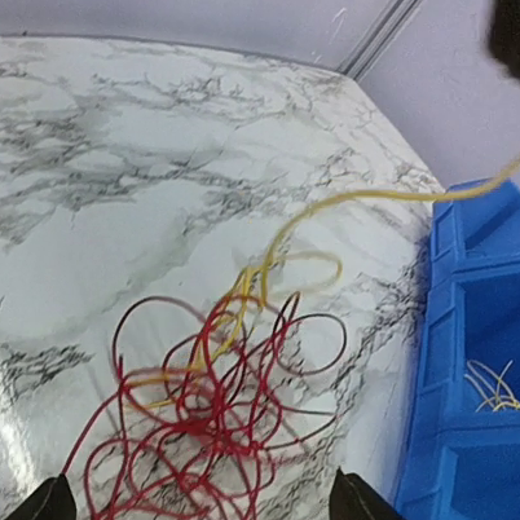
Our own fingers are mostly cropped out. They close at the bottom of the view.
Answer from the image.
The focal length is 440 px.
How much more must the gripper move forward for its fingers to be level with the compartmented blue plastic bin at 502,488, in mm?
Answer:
~79 mm
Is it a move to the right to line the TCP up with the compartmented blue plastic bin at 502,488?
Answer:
Yes
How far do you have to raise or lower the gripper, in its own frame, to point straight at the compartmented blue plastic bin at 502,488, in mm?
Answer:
136 mm down
